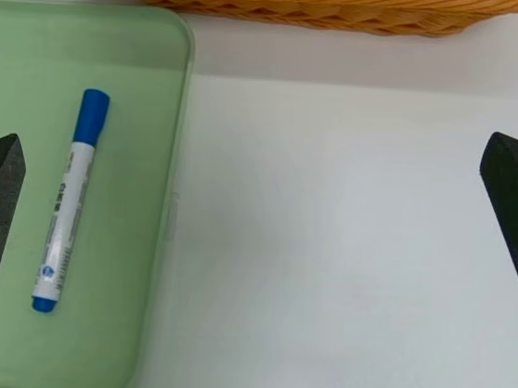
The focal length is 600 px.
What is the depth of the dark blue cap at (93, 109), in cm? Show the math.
Real span ≈ 3.7 cm
Opposite edges: (85, 143), (98, 90)
Span in pixels = √((98 - 85)² + (143 - 90)²) = 55 px
Distance = focal length · real span / span in pixels = 600 · 3.7 / 55 = 40.4 cm
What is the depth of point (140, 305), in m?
0.37
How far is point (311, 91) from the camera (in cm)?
40.0
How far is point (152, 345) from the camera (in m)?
0.36
